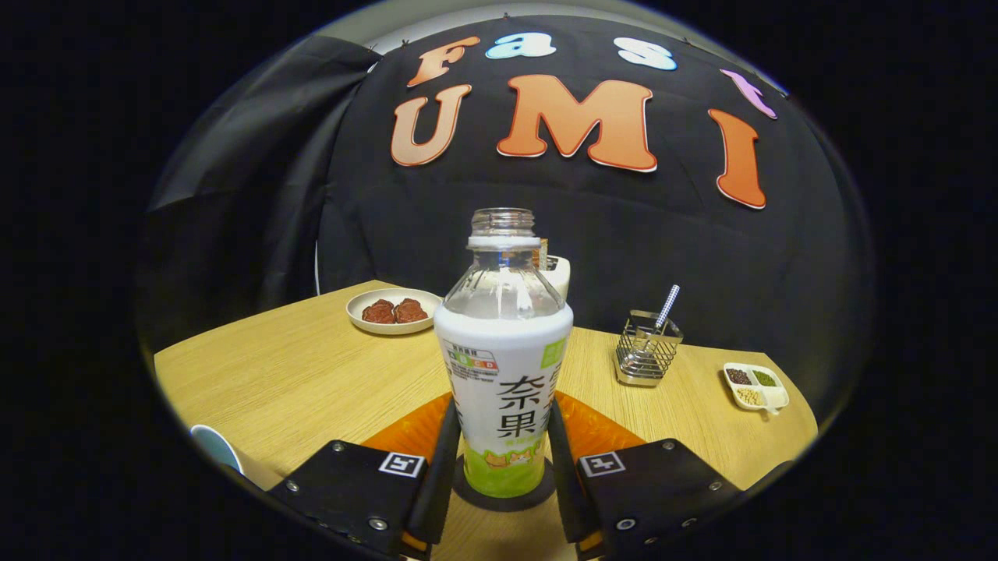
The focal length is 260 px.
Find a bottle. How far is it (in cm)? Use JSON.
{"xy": [504, 366], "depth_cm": 8.3}
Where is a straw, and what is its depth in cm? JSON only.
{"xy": [669, 305], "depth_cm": 30.0}
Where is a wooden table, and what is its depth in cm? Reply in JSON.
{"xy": [312, 374], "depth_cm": 24.4}
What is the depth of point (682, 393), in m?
0.261
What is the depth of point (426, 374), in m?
0.293
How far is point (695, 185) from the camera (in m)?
0.338
